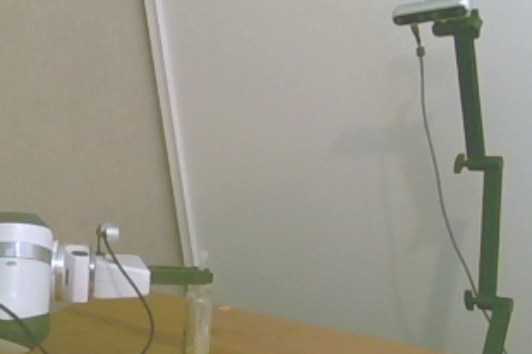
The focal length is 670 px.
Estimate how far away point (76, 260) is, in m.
0.91
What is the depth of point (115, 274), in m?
0.89
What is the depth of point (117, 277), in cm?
89.4
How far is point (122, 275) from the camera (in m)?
0.90
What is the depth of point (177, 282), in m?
0.99
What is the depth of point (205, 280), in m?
1.00
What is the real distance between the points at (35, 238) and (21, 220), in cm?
2.8
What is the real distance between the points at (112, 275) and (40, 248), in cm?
10.2
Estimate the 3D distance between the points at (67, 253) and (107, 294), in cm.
9.4
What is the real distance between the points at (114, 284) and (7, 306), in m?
0.15
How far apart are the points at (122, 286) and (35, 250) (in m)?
0.12
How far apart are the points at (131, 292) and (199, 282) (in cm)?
13.6
